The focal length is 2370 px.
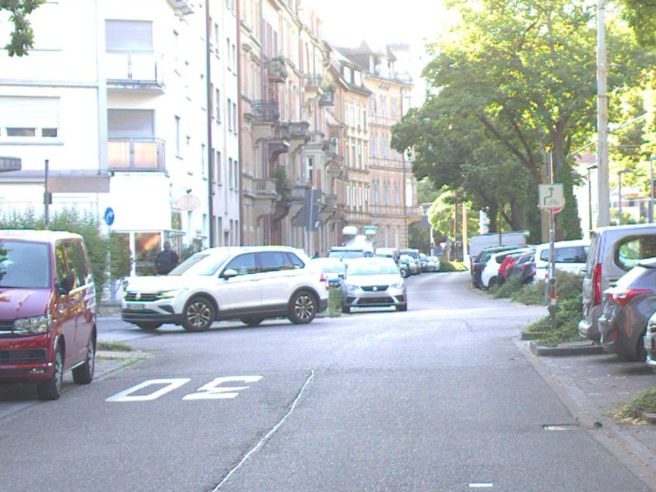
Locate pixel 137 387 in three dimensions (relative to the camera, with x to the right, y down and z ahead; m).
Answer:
(-2.33, 1.71, 29.18)

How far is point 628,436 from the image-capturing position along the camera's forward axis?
2081cm

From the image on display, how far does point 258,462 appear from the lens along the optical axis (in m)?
18.1

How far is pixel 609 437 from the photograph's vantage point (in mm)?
20527

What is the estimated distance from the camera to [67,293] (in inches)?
1085

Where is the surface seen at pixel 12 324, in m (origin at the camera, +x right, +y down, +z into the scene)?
(-3.31, 0.82, 25.07)

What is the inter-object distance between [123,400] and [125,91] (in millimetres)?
49334

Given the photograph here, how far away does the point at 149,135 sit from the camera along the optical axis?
80044mm

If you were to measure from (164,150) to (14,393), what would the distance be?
182ft

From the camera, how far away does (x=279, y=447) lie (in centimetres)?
1971

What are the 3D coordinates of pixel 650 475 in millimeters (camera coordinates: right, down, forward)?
(2265, 1601, 16561)

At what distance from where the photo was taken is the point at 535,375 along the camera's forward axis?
2963 centimetres

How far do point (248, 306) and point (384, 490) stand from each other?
1240 inches

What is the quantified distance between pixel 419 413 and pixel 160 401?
13.4 feet

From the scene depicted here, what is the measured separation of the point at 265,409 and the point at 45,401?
11.1 feet

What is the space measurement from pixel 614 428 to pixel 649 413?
32.7 inches

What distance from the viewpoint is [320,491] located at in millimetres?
15626

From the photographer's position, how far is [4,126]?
73.2 meters
